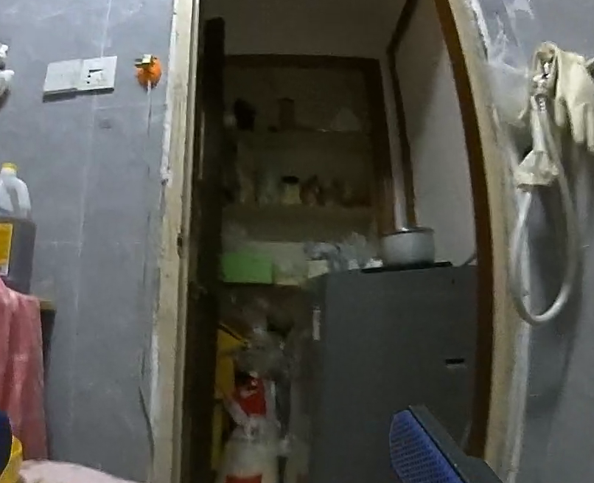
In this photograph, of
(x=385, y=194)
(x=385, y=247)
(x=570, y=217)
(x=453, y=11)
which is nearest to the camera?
(x=570, y=217)

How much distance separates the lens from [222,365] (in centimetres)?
166.5

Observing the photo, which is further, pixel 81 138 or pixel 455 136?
pixel 455 136

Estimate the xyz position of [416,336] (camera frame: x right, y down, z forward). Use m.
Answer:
(0.337, 0.253, 1.211)

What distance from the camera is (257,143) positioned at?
2.210m

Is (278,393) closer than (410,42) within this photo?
Yes

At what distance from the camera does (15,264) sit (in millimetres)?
651

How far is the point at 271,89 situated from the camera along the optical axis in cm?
227.8

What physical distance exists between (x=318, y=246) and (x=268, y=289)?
381 mm

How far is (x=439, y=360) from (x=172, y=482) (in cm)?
79.1

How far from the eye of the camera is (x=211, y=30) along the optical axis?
180.5 cm

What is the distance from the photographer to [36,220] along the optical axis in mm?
805

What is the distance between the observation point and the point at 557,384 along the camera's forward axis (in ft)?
2.709

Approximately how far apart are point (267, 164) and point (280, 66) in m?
0.561

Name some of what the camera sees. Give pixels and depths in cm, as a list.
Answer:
- doorway (318, 227): 221.7 cm
- grey cabinet (392, 397): 117.0 cm

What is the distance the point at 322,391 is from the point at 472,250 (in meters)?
0.660

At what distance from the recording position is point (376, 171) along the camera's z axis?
2174 mm

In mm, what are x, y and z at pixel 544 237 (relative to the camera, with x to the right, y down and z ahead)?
(540, -18, 873)
